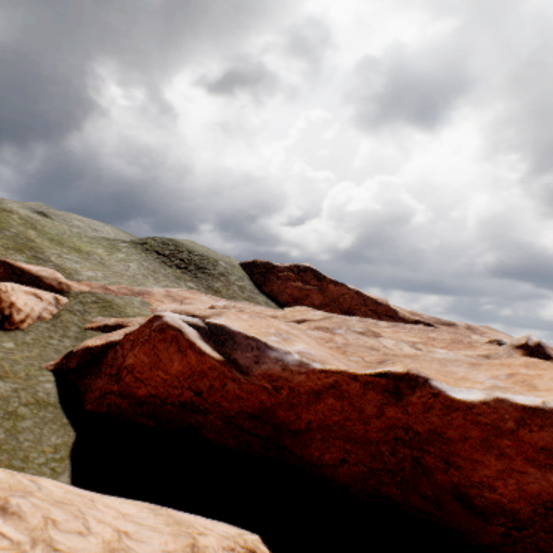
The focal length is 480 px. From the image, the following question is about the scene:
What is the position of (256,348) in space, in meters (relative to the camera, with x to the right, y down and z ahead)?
(-1.08, 3.24, 21.76)

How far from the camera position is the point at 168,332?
68.5 feet

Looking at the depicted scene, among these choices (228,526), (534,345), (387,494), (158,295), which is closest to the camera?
(228,526)

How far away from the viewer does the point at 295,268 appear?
70612 millimetres

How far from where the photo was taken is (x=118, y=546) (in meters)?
11.5

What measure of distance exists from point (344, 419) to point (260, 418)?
3595 millimetres

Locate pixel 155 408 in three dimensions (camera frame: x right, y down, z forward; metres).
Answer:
(-5.86, 6.24, 22.22)

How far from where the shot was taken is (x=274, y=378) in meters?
21.1

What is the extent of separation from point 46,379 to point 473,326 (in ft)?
228

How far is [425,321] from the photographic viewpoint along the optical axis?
7280cm

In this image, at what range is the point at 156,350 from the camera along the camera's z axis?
2113cm

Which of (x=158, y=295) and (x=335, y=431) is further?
(x=158, y=295)

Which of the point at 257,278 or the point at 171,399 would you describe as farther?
the point at 257,278

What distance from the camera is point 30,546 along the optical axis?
1008 cm

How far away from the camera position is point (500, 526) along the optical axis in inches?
855

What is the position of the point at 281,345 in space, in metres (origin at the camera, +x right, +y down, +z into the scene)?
(0.05, 3.14, 22.19)

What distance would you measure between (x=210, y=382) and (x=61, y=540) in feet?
35.8

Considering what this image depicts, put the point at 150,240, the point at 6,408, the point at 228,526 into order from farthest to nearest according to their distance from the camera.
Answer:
the point at 150,240, the point at 6,408, the point at 228,526

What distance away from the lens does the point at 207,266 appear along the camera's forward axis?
6288 centimetres

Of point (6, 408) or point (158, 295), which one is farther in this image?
point (158, 295)

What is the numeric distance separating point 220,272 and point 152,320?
41822 mm

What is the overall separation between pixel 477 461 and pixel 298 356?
782 centimetres

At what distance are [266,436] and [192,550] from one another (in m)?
9.81
